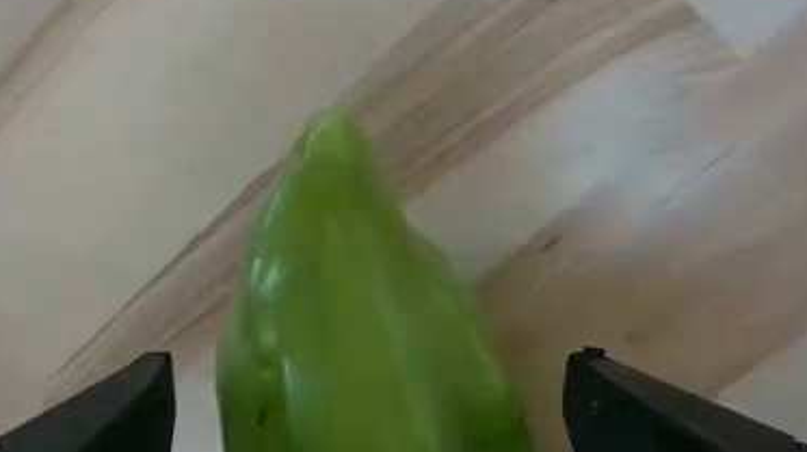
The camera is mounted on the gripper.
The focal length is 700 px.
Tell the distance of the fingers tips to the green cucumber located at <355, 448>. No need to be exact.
2 centimetres
